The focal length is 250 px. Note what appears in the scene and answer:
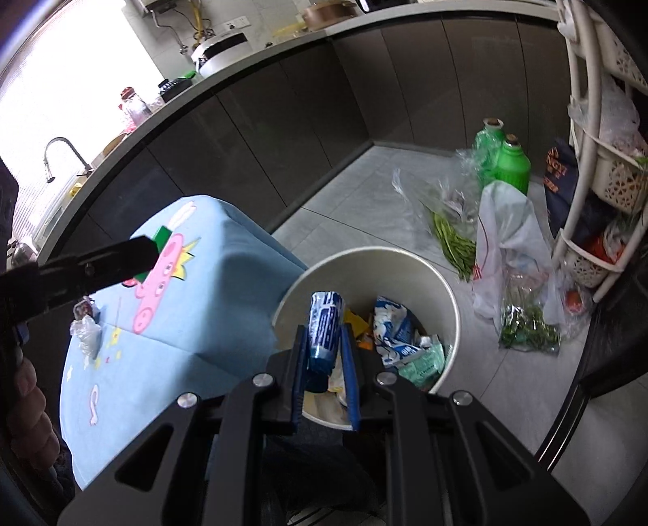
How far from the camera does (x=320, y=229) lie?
1.09 meters

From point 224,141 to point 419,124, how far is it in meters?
0.91

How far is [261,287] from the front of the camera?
25.7 cm

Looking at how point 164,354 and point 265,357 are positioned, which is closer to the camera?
point 164,354

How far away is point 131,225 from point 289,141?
2.548 ft

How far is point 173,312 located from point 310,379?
15.9cm

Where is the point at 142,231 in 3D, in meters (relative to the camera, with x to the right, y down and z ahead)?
(-0.396, -0.083, 0.431)

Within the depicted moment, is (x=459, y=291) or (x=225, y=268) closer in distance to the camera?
(x=225, y=268)

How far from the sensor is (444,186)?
79.1 cm

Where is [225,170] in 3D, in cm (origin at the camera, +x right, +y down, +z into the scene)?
(-40.8, -40.5, 91.4)

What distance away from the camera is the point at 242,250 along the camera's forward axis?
24.7cm

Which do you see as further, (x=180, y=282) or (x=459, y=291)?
(x=459, y=291)

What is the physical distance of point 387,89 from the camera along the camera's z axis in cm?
96.0

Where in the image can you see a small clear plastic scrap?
(85, 334)

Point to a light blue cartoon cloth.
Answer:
(195, 316)

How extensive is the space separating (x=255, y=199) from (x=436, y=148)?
92.7cm

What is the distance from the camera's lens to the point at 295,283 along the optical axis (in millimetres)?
290

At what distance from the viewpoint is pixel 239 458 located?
0.04 meters

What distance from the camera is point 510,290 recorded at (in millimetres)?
566

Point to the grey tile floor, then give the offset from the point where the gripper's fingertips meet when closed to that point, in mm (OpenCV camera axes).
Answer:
(365, 202), offset (180, -335, 955)
